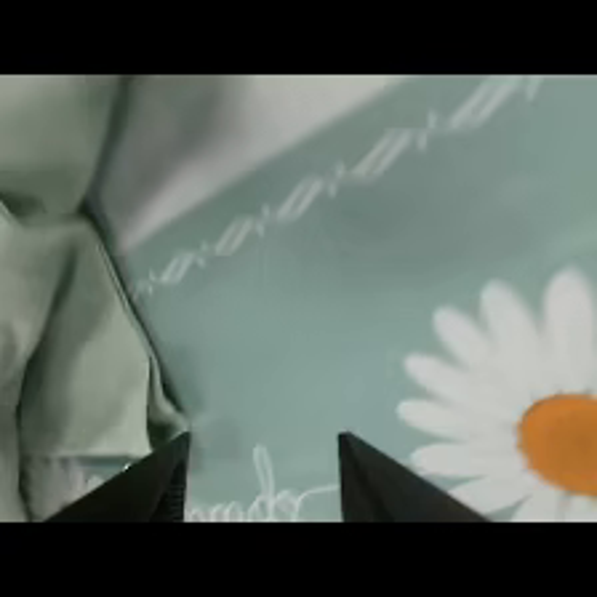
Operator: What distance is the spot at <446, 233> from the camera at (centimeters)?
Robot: It's roughly 21.1 cm from the lens.
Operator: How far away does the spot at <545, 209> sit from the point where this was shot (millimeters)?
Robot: 192 mm or so.
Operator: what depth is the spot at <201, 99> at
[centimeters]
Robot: Maybe 24.3 cm.
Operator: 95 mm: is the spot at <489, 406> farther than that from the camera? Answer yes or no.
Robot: yes
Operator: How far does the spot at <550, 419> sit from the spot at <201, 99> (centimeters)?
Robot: That's roughly 17.8 cm.
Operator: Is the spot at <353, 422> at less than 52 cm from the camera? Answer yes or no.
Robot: yes
